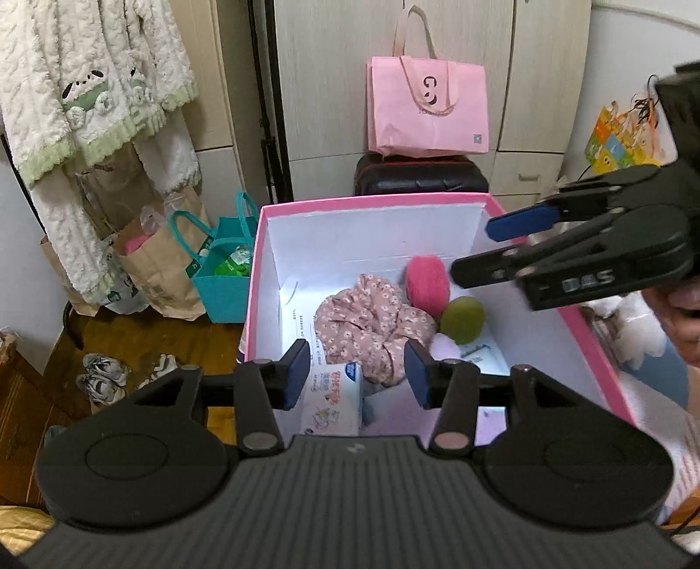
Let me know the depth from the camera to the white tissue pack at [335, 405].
21.7 cm
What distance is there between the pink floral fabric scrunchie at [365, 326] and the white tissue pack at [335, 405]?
7.1 cm
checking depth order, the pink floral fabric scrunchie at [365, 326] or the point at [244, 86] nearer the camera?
The pink floral fabric scrunchie at [365, 326]
